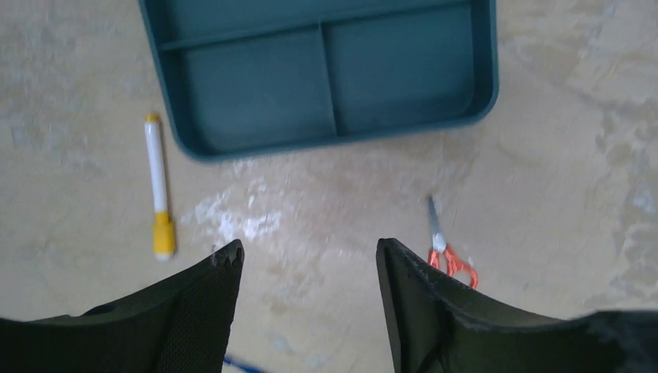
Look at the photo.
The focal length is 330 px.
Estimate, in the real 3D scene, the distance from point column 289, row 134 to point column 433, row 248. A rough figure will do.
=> around 14 centimeters
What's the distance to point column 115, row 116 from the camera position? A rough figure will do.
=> around 24 centimeters
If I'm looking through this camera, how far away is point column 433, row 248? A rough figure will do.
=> around 27 centimeters
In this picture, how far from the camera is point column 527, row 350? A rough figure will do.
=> around 5 centimeters
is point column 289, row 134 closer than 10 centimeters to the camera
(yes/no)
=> no
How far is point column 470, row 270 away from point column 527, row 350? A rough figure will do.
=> around 24 centimeters
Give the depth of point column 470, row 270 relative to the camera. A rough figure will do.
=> around 27 centimeters
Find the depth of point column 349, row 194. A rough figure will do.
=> around 26 centimeters
